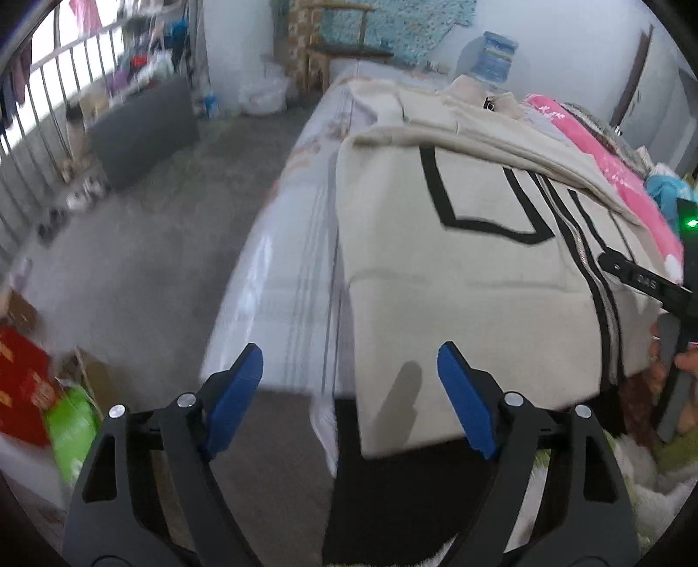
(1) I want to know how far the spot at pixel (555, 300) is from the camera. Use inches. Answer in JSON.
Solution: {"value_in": 6.0}
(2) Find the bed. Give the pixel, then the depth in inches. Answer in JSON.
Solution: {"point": [284, 261], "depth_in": 6.4}
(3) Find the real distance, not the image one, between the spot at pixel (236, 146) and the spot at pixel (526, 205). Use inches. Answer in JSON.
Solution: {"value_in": 49.4}
